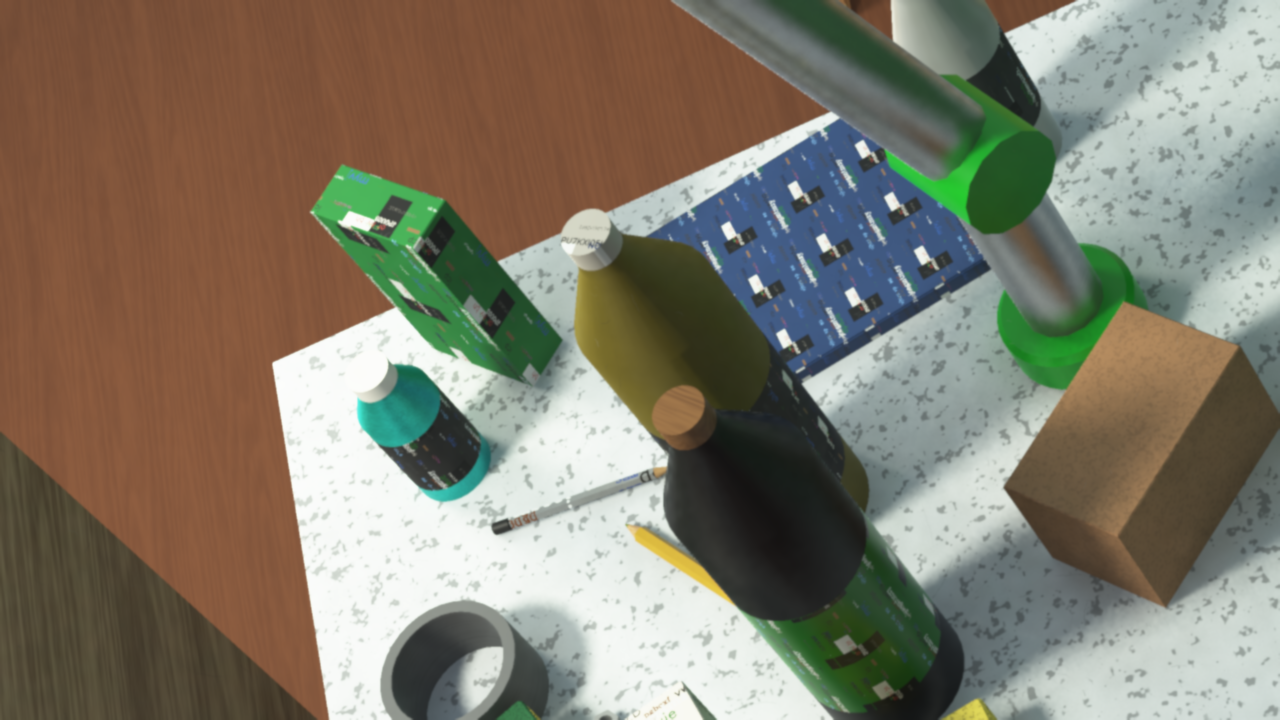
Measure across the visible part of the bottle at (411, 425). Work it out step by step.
Physical span ≈ 5.1 cm
Opposite edges: (384, 451), (444, 395)
Span in the image = sqrt((444 - 384)^2 + (451 - 395)^2) = 82 px
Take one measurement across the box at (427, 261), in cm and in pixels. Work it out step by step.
Physical span ≈ 19.3 cm
Opposite edges: (341, 165), (535, 382)
Span in the image = sqrt((535 - 341)^2 + (382 - 165)^2) = 291 px
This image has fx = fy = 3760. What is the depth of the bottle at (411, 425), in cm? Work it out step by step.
Distance = focal length * physical span / span in the image = 3760 * 5.1 / 82 = 233.9 cm
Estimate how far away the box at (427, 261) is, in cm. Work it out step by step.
Distance = focal length * physical span / span in the image = 3760 * 19.3 / 291 = 249.4 cm
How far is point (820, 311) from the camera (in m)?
2.342
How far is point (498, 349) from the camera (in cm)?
239.2
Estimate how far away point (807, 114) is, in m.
3.550
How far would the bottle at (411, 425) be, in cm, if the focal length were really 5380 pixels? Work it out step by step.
Distance = focal length * physical span / span in the image = 5380 * 5.1 / 82 = 334.6 cm
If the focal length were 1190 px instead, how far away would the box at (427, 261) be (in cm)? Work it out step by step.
Distance = focal length * physical span / span in the image = 1190 * 19.3 / 291 = 78.9 cm
